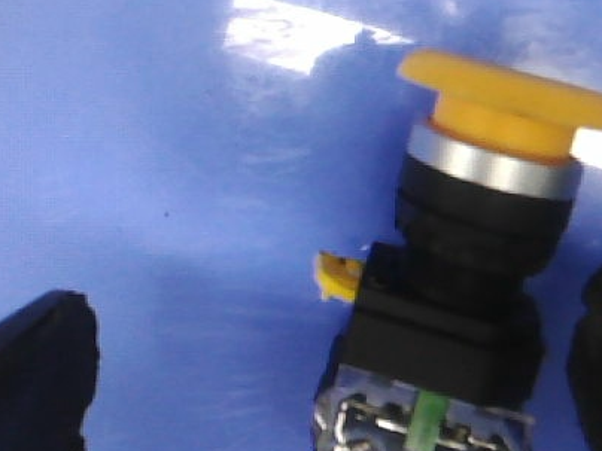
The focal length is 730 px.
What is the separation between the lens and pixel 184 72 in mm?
148

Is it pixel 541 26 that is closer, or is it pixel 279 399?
pixel 541 26

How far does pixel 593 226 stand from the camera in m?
0.138

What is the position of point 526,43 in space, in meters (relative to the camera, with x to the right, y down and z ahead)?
(0.043, -0.035, 0.135)

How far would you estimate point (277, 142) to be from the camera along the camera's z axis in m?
0.147

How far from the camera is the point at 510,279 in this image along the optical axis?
118mm

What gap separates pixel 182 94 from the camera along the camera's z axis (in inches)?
5.85

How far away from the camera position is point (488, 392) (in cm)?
11.7

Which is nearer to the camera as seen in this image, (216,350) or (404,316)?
(404,316)

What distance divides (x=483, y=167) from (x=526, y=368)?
35mm

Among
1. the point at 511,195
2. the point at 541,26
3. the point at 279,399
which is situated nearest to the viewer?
the point at 511,195

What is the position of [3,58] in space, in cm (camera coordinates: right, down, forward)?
(-6.1, -3.5, 15.4)

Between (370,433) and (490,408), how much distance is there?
0.067 ft

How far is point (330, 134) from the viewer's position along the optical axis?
14.4 cm

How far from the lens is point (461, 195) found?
0.112m

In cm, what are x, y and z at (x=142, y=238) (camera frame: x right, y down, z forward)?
(-3.3, 0.3, 15.5)

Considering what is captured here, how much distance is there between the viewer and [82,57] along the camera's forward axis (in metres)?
0.151

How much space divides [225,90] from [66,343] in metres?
0.062

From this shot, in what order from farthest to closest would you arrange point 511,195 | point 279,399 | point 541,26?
point 279,399 > point 541,26 > point 511,195

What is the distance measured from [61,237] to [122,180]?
0.018 meters

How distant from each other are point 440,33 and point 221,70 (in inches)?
1.74

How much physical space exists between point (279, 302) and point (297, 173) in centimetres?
2.7

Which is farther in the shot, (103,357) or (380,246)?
(103,357)
